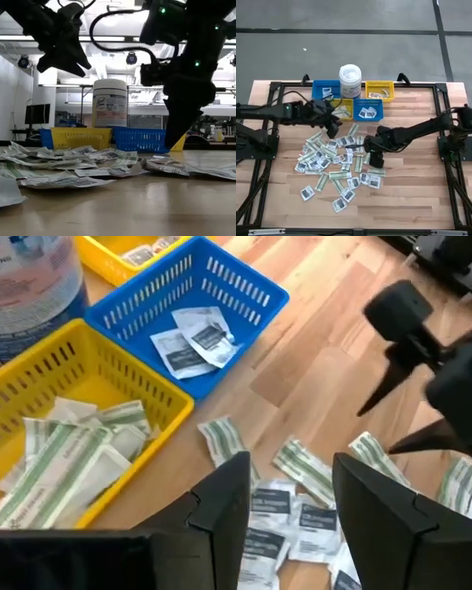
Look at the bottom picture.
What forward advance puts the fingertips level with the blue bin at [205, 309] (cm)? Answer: 25.8 cm.
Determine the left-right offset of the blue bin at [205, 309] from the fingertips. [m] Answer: 0.073 m to the left.
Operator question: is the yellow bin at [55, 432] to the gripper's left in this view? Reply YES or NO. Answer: YES.
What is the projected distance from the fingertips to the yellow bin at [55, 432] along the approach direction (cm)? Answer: 10.2 cm.
